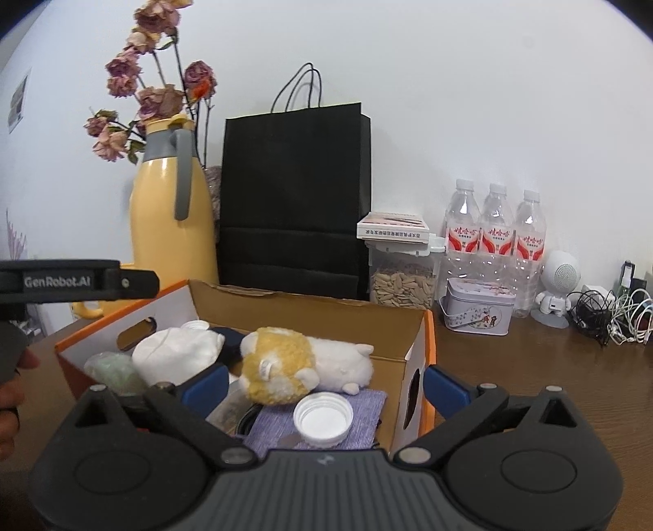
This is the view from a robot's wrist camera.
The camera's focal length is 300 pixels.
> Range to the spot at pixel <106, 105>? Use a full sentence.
The spot at pixel <106, 105> sits 24.6 inches from the camera.
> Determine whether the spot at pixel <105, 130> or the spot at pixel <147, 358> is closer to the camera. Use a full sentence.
Of the spot at pixel <105, 130> and the spot at pixel <147, 358>, nearest the camera position is the spot at pixel <147, 358>.
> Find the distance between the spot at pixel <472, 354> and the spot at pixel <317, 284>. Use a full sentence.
distance from the spot at pixel <472, 354> to the spot at pixel <317, 284> is roughly 10.2 inches
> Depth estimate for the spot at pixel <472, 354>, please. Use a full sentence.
The estimated depth of the spot at pixel <472, 354> from the camera is 14.3 inches.
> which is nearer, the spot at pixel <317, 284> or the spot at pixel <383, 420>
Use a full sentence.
Of the spot at pixel <317, 284> and the spot at pixel <383, 420>, the camera is closer to the spot at pixel <383, 420>.
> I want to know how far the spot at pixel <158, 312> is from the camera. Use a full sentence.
The spot at pixel <158, 312> has a depth from the camera of 13.7 inches.
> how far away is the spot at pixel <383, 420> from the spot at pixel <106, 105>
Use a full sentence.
Going straight from the spot at pixel <106, 105> to the spot at pixel <383, 420> covers 43.3 inches.
